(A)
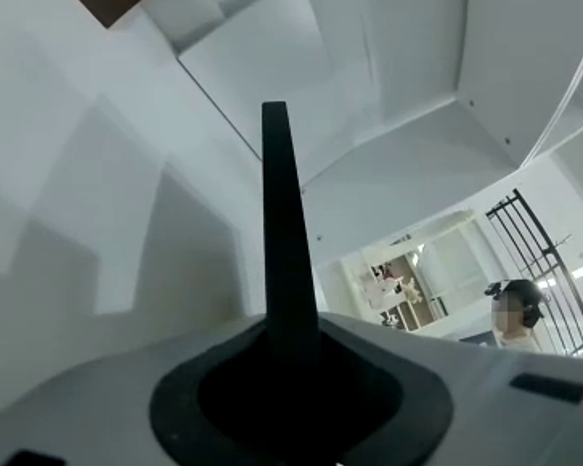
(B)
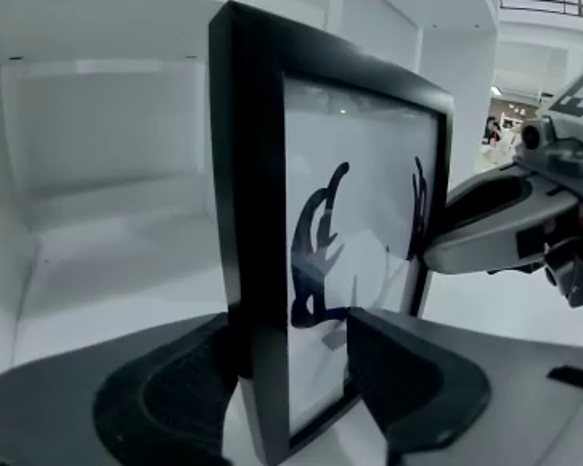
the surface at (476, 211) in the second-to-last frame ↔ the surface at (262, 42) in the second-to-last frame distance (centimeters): 178
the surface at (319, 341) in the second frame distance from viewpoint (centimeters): 10
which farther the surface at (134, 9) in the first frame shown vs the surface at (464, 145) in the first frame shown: surface at (464, 145) in the first frame shown
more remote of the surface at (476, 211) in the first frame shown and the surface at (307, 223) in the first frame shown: surface at (476, 211) in the first frame shown
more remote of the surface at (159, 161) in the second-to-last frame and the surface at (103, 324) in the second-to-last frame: surface at (159, 161) in the second-to-last frame
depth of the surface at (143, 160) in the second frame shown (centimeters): 30
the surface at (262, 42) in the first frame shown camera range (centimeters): 27
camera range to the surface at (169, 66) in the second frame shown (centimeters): 26
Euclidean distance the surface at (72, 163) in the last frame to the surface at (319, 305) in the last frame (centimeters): 34
